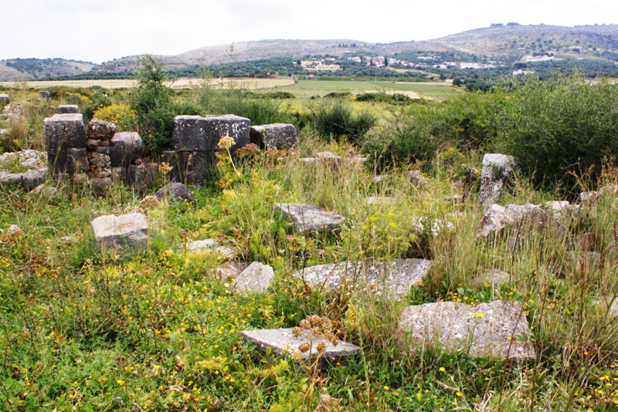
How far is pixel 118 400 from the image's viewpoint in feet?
8.18

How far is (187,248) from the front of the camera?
15.5ft

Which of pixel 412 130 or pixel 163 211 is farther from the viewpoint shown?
pixel 412 130

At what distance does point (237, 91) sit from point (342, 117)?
9.24ft

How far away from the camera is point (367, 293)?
3.40 m

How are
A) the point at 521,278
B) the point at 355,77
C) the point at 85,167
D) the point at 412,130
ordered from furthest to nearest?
1. the point at 355,77
2. the point at 412,130
3. the point at 85,167
4. the point at 521,278

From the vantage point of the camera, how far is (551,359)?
9.43 feet

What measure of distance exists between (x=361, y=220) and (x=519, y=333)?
179 cm

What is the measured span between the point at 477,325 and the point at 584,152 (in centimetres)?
447

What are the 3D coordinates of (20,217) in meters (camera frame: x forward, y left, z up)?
(5.54, 3.78, -0.15)

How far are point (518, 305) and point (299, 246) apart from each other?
2295 millimetres

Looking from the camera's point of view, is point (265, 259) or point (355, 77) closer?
point (265, 259)

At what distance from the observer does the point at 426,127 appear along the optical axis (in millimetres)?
8773

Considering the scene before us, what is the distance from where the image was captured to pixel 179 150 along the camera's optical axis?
7.48m

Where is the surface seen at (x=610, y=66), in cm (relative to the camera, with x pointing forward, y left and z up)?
(2219, -1584, 732)

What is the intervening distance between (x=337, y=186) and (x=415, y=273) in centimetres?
219

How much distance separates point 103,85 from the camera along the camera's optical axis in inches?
1208

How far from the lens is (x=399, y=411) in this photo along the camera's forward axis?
2.69m

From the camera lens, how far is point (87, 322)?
3.25m

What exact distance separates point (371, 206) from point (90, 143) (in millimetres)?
5045

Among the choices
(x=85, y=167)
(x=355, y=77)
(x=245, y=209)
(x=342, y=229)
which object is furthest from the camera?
(x=355, y=77)

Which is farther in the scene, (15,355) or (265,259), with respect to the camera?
(265,259)

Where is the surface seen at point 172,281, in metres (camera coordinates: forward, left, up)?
(4.11, 1.33, -0.74)
